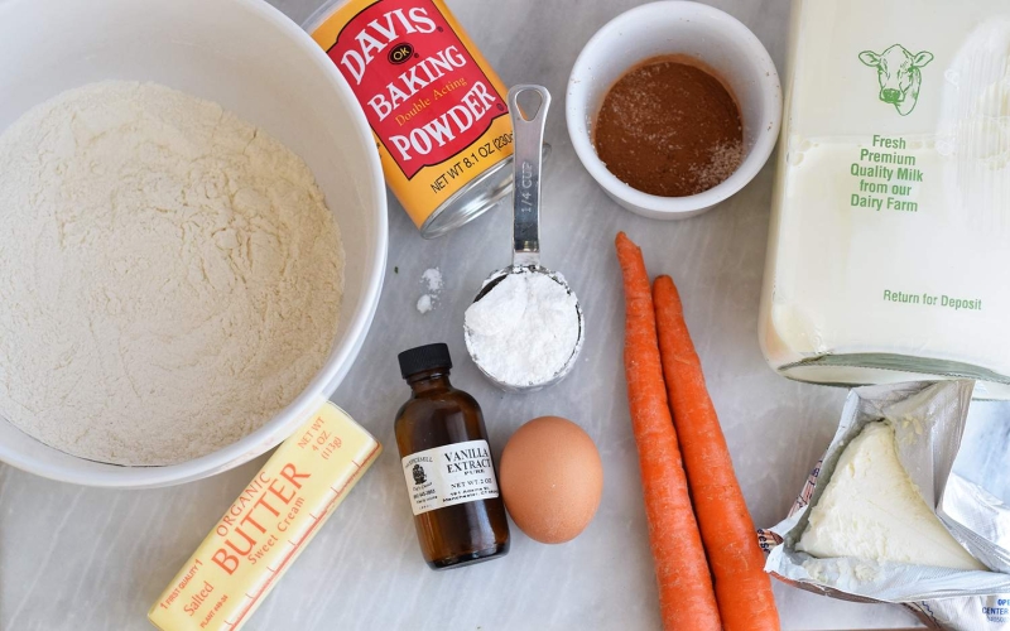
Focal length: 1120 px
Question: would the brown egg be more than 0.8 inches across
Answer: yes

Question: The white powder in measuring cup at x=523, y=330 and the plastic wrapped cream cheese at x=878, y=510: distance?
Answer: Somewhere around 7.0 inches.

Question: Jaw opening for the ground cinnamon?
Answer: That'd be about 2.7 inches.

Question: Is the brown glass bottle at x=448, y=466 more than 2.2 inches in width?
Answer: no

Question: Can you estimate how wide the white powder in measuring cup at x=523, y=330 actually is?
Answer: roughly 2.1 inches

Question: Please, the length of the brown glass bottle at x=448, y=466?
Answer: close to 4.0 inches

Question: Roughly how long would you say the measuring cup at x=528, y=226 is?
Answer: Probably 5.5 inches.

